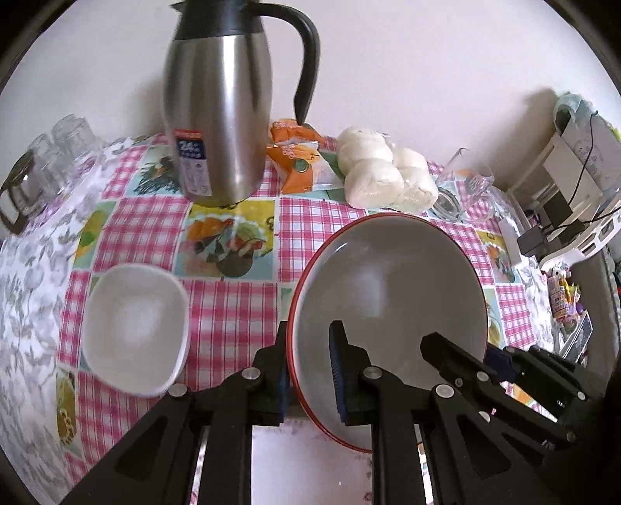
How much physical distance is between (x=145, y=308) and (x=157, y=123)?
0.373 metres

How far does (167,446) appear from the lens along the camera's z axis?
0.043 metres

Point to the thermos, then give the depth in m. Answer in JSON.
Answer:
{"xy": [216, 115], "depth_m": 0.182}

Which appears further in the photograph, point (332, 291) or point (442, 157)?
point (442, 157)

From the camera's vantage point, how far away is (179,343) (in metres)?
0.158

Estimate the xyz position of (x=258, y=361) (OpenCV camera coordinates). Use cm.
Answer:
(-2.0, 3.7, 8.7)

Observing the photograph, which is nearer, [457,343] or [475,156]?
[457,343]

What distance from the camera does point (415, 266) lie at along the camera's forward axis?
133 millimetres

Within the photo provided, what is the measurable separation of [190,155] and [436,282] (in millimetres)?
255

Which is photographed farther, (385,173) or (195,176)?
(385,173)

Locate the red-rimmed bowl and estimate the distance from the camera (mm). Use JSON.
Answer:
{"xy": [387, 311], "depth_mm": 145}

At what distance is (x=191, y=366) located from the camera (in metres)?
0.201

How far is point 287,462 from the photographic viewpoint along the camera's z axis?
15.6 centimetres

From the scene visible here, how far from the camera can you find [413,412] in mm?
62

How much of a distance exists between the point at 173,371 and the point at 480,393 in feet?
0.623

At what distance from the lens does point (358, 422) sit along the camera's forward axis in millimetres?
65

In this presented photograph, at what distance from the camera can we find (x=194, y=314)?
8.86 inches

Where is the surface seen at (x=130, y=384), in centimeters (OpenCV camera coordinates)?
(-14.3, 9.4, 13.3)

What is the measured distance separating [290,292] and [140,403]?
0.208 m
